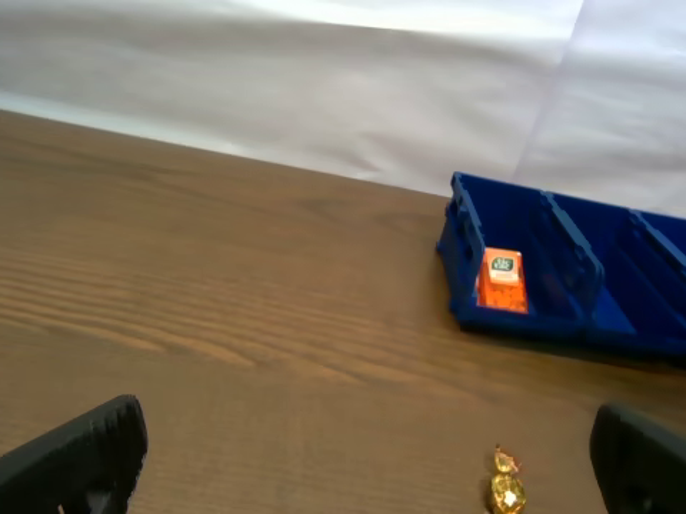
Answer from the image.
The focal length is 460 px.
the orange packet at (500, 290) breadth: 37 millimetres
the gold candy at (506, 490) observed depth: 261 millimetres
